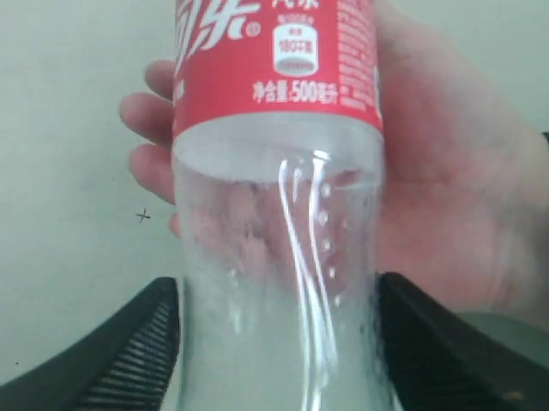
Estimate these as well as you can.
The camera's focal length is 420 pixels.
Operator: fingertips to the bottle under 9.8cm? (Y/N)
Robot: Y
